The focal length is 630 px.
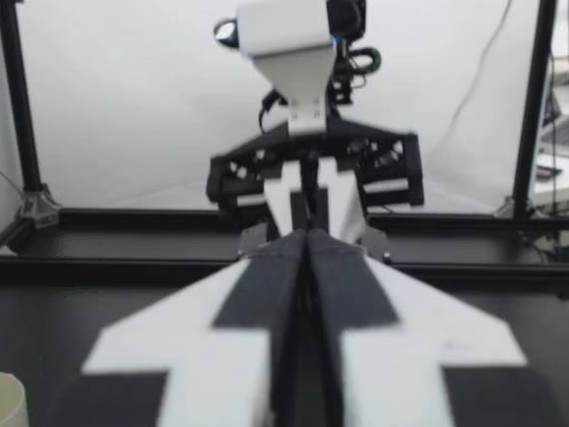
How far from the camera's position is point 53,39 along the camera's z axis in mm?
908

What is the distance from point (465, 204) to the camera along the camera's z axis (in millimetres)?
997

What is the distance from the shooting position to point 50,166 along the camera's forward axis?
0.968m

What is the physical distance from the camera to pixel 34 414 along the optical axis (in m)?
0.546

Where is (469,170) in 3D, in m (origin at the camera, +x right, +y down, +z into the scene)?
(0.290, -0.068, 0.978)

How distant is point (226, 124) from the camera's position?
0.959 meters

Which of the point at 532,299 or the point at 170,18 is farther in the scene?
the point at 170,18

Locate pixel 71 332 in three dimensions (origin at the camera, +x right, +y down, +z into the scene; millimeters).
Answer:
(-222, 124, 667)

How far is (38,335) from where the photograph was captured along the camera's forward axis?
663mm

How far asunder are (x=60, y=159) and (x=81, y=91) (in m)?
0.111

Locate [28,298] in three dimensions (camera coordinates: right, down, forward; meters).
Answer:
(-0.293, 0.098, 0.734)

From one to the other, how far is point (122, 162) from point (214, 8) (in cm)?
27.3

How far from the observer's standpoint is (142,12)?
0.896 metres

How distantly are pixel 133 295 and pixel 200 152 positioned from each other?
0.312 m

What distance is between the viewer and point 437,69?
92.2 centimetres

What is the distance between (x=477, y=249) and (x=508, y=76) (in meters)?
0.267

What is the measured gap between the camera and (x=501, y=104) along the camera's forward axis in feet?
3.070

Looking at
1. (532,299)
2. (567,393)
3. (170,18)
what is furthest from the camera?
(170,18)

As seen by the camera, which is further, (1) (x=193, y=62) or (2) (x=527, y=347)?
(1) (x=193, y=62)

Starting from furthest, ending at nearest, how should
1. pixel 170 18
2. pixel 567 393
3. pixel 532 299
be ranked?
pixel 170 18
pixel 532 299
pixel 567 393

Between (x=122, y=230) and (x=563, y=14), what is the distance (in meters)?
1.357

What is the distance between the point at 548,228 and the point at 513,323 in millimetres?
306
